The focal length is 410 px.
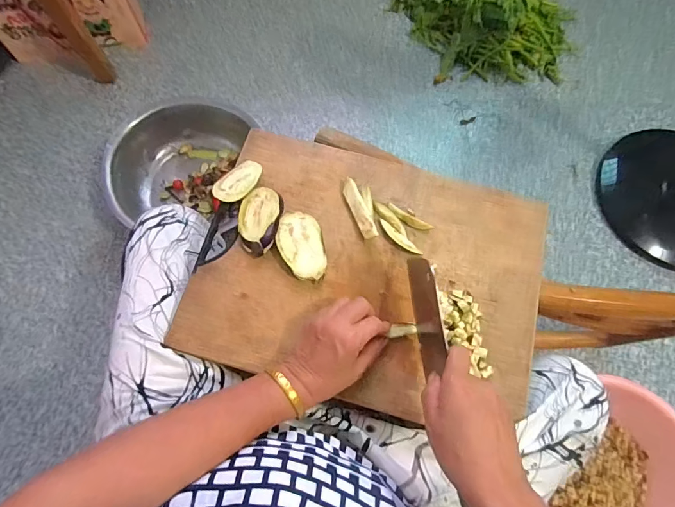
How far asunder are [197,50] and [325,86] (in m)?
0.37

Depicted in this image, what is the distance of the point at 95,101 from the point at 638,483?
1436mm

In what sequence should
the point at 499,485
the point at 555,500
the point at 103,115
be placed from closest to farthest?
the point at 499,485
the point at 555,500
the point at 103,115

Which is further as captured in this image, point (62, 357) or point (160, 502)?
point (62, 357)

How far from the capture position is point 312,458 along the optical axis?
0.35 meters

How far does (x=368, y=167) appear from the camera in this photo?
0.53 m

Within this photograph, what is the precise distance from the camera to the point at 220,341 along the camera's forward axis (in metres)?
0.45

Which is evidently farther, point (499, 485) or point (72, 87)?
point (72, 87)

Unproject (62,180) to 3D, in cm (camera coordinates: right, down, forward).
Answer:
(-64.6, -17.2, 93.5)

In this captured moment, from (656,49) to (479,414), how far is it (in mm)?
1299

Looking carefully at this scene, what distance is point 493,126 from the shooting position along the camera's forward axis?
1030 mm

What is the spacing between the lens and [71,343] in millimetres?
801

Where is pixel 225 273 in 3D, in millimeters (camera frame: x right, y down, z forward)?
(-132, 23, 474)

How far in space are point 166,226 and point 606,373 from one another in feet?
2.87

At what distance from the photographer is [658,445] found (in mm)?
749

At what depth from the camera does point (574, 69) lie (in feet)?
3.57

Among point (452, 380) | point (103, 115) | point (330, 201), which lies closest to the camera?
point (452, 380)

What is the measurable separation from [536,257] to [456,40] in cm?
78.5

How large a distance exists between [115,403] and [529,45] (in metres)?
1.19

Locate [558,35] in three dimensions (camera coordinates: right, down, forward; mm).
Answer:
(577, -572, 1093)

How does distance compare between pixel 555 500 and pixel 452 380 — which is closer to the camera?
pixel 452 380

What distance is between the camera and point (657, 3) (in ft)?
3.90

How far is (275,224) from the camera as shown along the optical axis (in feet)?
1.56
